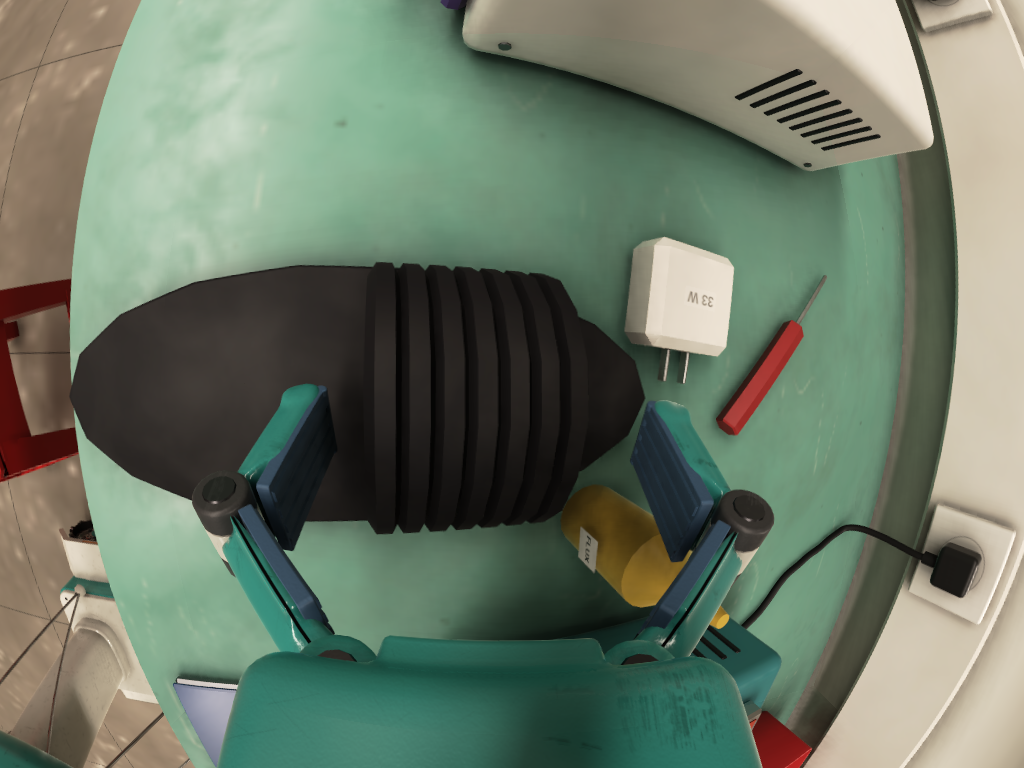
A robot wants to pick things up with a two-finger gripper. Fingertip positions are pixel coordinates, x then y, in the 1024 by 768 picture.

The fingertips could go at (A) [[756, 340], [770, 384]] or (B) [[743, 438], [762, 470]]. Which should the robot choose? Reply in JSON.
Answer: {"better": "A", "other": "misses"}

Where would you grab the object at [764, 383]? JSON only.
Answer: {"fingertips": [[734, 350], [761, 414]]}

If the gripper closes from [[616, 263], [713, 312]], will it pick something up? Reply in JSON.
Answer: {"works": true}

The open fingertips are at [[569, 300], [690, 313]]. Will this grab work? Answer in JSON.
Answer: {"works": false, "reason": "finger_hits_object"}

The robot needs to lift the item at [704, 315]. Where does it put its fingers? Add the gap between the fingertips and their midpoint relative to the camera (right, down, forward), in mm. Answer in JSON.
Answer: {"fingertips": [[634, 360], [701, 243]], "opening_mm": 75, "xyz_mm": [79, -42, 209]}

